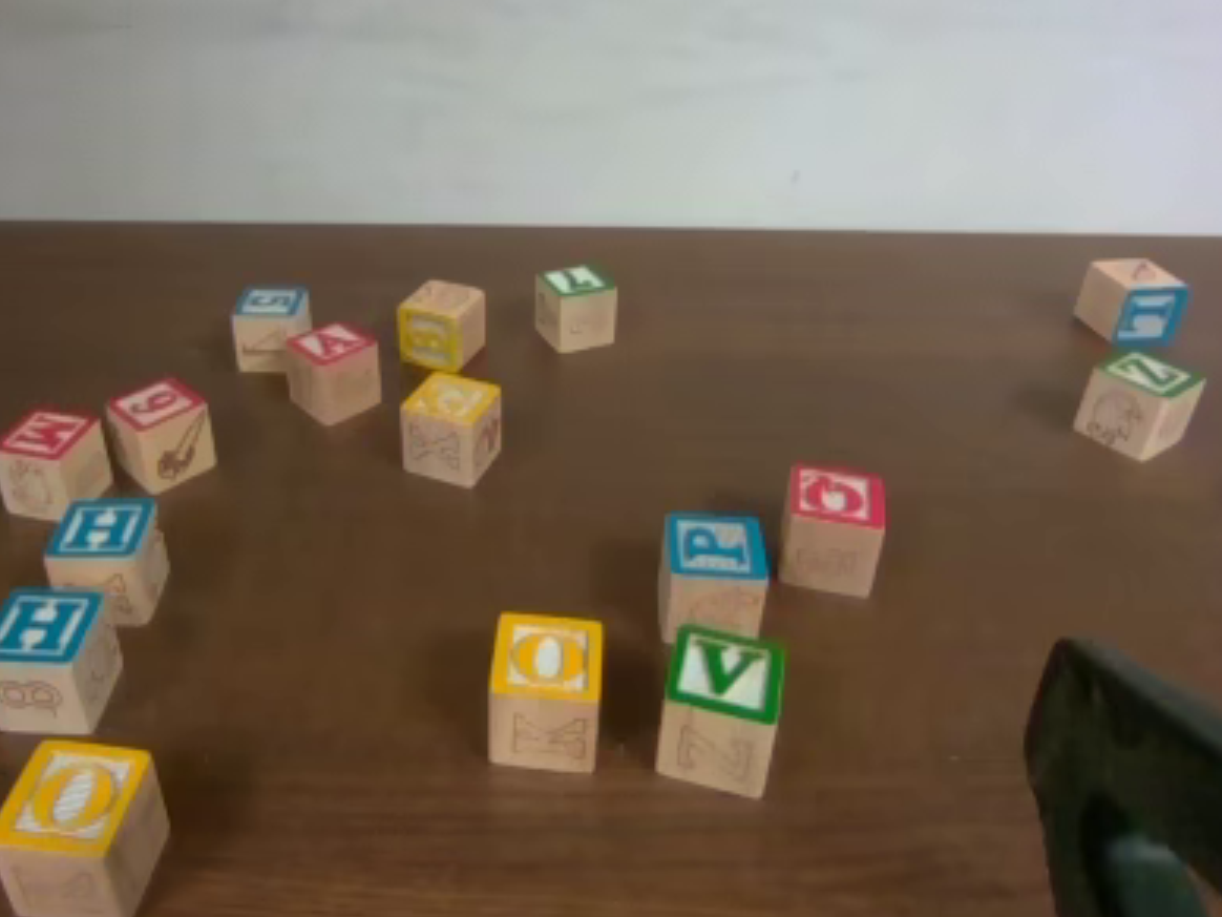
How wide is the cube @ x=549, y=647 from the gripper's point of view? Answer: About 0.030 meters across.
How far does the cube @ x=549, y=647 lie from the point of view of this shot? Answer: 0.288 meters from the camera.
